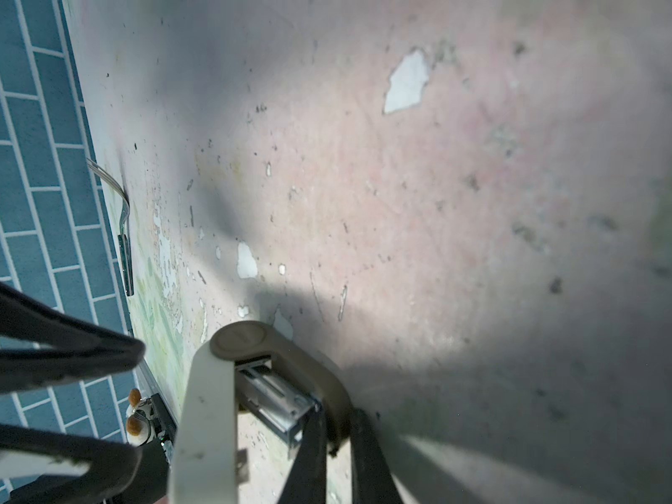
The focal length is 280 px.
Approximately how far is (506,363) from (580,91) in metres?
0.05

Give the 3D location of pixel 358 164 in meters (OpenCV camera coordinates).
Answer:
(0.006, -0.022, 0.077)

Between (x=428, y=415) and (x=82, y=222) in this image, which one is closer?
(x=428, y=415)

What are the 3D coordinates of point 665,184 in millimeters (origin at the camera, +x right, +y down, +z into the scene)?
(46, -9, 40)

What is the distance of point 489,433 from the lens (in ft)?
0.21

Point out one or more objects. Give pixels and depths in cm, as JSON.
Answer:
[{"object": "stapler", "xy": [208, 415], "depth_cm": 8.6}, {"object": "fork", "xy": [123, 219], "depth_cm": 33.7}]

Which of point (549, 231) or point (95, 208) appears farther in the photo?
point (95, 208)

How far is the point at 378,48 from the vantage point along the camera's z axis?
0.224 ft

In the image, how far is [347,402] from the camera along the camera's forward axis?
94mm

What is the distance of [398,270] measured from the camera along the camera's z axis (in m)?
0.07

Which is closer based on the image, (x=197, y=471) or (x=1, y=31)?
(x=197, y=471)

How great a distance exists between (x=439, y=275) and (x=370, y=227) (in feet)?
0.07

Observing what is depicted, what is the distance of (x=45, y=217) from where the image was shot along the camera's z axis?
464 millimetres

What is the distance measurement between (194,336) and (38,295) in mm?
457

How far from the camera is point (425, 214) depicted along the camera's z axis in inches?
2.60

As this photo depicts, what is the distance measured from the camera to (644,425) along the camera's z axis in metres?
0.04

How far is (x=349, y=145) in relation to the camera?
0.08m
